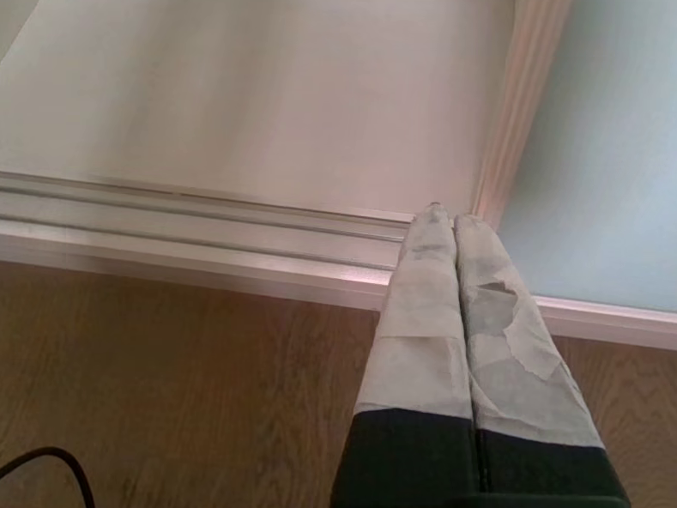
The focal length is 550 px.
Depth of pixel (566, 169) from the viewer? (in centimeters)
Maybe 43.2 cm.
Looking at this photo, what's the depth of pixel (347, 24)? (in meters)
About 0.840 m.
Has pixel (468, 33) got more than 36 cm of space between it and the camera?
yes
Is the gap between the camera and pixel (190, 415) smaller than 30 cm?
no
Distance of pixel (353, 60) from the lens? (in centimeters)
81.1 cm or so.
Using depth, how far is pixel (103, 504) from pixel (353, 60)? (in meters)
Looks like 0.655 m.
